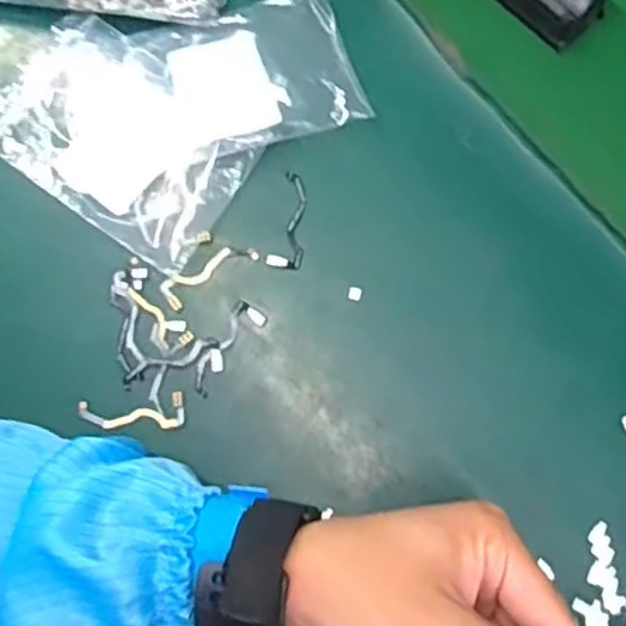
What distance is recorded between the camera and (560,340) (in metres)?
0.410

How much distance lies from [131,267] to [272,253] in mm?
75

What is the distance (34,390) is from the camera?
426 mm

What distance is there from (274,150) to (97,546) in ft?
0.735

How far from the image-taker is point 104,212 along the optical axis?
44.2 cm

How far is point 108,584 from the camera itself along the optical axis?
0.315m

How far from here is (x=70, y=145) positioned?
45.4 centimetres

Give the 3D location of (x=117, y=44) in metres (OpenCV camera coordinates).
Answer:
(-0.112, -0.154, 0.462)

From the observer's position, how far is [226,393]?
0.420 m

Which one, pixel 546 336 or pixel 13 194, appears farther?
pixel 13 194

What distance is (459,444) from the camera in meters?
0.409

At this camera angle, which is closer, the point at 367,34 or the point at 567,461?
the point at 567,461

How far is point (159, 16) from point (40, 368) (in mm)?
207

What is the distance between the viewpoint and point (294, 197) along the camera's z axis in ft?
1.438

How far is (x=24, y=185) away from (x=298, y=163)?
15.3cm

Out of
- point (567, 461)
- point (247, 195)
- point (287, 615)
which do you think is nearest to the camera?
point (287, 615)

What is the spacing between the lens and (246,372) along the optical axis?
0.421m

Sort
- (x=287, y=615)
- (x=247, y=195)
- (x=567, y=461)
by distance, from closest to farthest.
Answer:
(x=287, y=615)
(x=567, y=461)
(x=247, y=195)

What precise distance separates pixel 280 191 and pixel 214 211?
37 mm

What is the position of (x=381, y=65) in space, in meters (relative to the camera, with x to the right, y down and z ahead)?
(0.038, -0.139, 0.444)

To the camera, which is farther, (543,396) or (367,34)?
(367,34)

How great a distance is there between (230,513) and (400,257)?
167 millimetres

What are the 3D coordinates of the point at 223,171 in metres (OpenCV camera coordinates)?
(-0.049, -0.077, 0.439)
